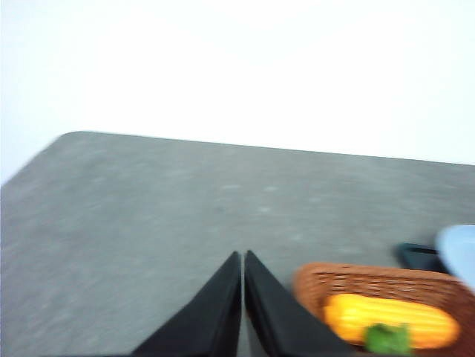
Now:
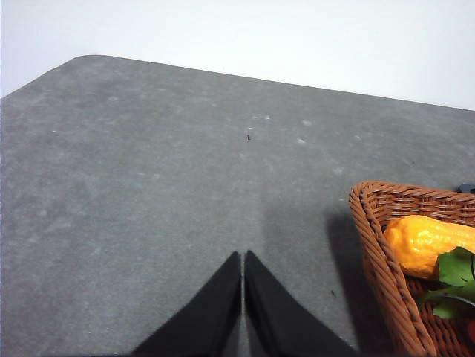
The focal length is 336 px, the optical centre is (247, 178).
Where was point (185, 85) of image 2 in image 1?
[162, 157]
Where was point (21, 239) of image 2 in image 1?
[29, 334]
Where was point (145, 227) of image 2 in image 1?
[130, 313]
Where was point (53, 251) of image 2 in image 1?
[56, 343]
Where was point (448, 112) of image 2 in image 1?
[395, 165]
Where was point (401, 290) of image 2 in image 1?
out of view
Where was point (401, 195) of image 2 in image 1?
[339, 273]
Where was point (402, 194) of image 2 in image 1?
[340, 272]
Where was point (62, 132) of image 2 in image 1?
[54, 222]
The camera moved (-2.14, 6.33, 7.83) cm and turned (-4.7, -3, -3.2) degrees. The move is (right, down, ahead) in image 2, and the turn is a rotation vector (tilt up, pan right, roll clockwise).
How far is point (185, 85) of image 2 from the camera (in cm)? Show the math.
Same point in image 1: (162, 157)
Lens distortion: small
Corrected for the turn = (162, 157) rotated by (4.7, 3, 3.2) degrees = (182, 125)
Disparity in y = 125 − 85 = 40 px
Pixels from centre = 125 − 178 = -53 px
Depth = (focal length × move down − pixels from centre × move ahead) / disparity = (336 × 6.33 − (-53) × 7.83) / 40 = (2126.88 − (-414.99)) / 40 = 2541.87 / 40 = 63.5 cm
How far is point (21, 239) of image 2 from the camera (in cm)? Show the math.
Same point in image 1: (29, 334)
Lens distortion: small
Corrected for the turn = (29, 334) rotated by (4.7, 3, 3.2) degrees = (53, 286)
Disparity in y = 286 − 239 = 47 px
Pixels from centre = 286 − 178 = 108 px
Depth = (focal length × move down − pixels from centre × move ahead) / disparity = (336 × 6.33 − 108 × 7.83) / 47 = (2126.88 − 845.64) / 47 = 1281.24 / 47 = 27.3 cm
